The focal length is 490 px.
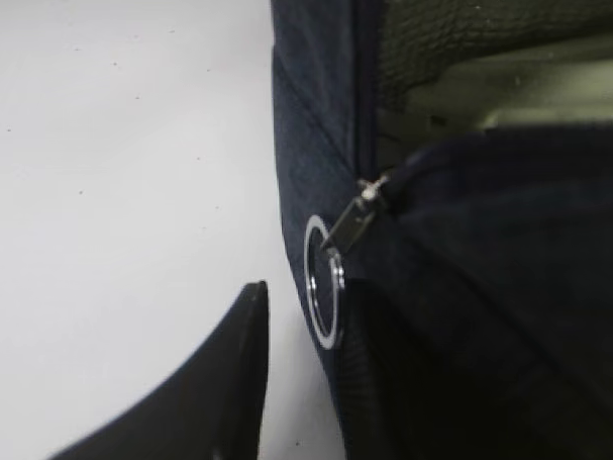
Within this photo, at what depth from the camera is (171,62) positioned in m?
0.24

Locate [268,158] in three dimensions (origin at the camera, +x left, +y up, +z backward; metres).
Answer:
(0.017, 0.031, -0.213)

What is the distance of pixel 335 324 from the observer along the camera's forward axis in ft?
0.37

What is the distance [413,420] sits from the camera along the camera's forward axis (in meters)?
0.07

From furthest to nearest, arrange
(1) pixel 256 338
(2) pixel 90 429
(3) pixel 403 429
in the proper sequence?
(2) pixel 90 429, (1) pixel 256 338, (3) pixel 403 429

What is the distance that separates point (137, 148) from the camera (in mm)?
217

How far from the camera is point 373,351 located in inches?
3.40

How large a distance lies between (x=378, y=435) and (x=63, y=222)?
16.8 centimetres

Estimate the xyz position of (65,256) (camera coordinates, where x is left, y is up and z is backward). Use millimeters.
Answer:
(92, -10, -190)

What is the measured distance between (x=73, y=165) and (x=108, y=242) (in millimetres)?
44

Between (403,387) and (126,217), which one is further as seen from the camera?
(126,217)

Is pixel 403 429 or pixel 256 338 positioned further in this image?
pixel 256 338

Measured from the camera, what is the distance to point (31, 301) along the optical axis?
0.594ft

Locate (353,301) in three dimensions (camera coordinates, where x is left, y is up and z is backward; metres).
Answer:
(-0.010, -0.015, -0.104)

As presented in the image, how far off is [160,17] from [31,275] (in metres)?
0.15

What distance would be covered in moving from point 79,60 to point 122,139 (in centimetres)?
6.1

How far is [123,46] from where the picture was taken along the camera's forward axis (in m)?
0.25

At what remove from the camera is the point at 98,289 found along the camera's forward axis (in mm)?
183

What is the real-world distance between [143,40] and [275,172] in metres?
0.11

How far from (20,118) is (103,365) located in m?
0.13

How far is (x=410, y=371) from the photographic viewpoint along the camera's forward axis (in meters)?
0.08

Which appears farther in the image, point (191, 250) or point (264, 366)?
point (191, 250)

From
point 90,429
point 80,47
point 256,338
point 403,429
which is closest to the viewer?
point 403,429
